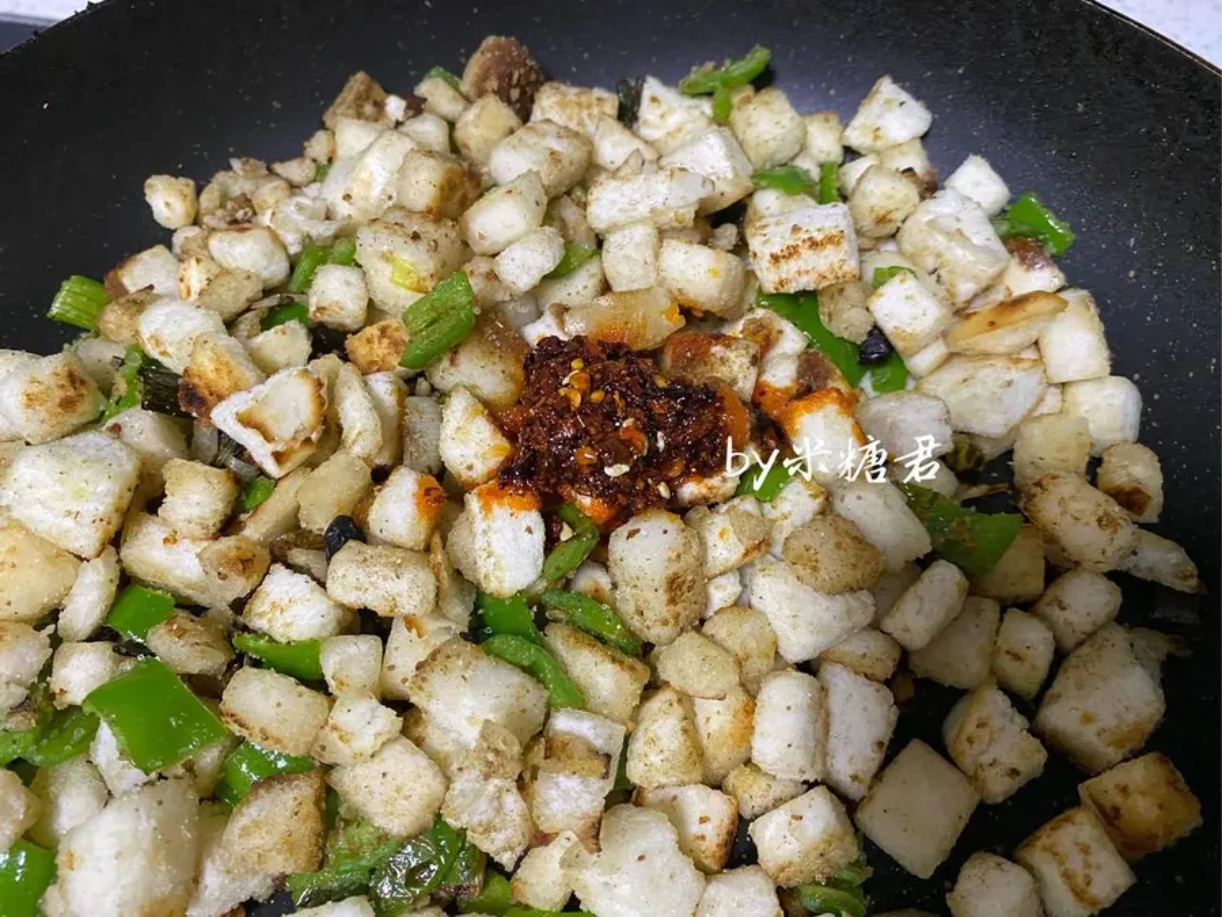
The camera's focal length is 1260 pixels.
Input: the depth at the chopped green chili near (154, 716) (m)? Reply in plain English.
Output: Somewhere near 0.253 m.
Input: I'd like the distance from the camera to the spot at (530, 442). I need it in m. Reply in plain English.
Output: It's about 0.272 m away.
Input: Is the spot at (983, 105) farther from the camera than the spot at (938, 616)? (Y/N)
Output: Y
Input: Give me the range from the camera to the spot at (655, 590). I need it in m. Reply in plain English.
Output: About 0.261 m from the camera.
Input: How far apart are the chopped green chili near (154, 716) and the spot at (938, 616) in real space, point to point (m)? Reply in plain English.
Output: Estimated: 0.165 m.
